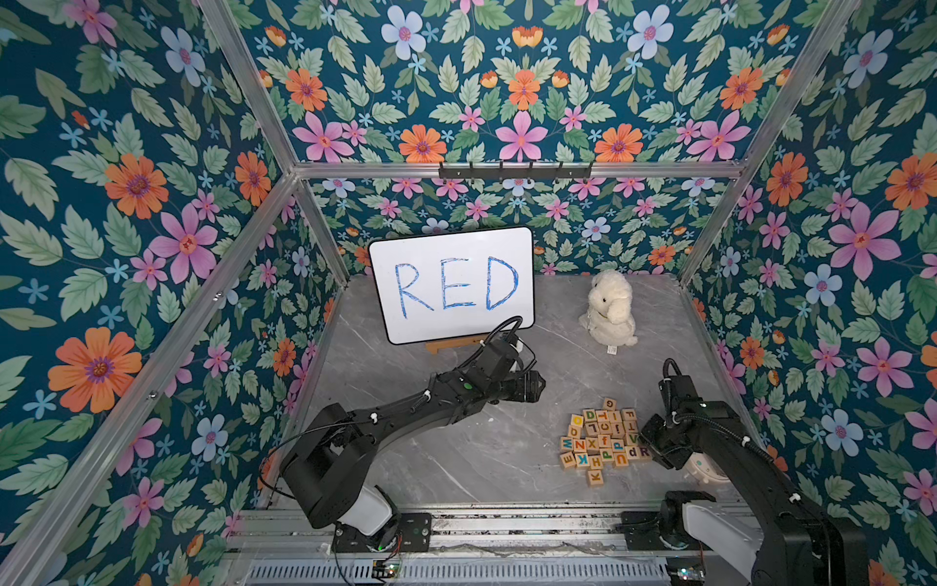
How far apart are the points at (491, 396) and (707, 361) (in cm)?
71.6
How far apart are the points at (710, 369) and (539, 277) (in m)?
0.588
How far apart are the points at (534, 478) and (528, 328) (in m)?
0.393
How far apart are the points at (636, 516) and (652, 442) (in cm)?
16.7
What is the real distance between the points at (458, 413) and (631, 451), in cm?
47.3
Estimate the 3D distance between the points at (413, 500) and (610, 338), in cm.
65.2
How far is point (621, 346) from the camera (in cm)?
104.4
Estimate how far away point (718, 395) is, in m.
0.967
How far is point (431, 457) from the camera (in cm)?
85.5
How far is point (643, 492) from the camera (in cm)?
80.7
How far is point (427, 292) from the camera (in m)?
0.949
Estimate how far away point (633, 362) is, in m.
1.021
